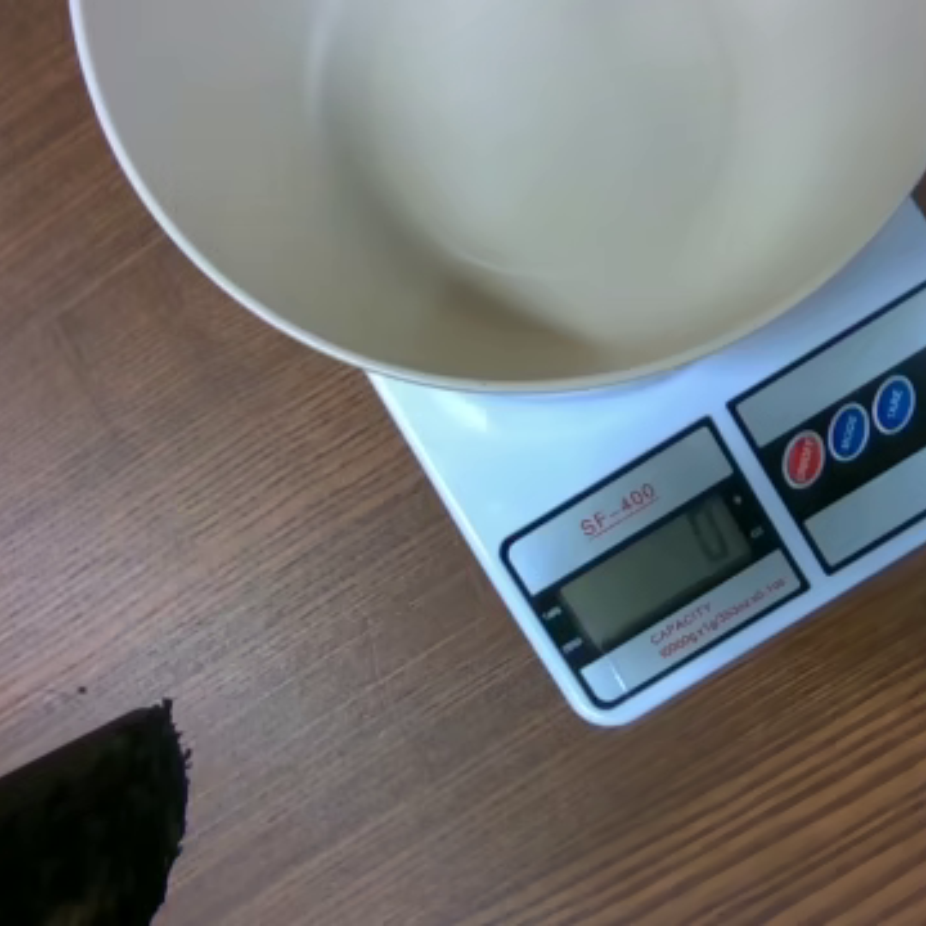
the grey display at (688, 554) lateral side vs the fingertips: Right
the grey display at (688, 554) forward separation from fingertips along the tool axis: 12.4 cm
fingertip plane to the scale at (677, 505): 12.9 cm
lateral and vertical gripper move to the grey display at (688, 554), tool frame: 2.8 cm to the right, 5.0 cm down
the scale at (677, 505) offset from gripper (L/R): 2.5 cm to the right
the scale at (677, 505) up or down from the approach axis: Down
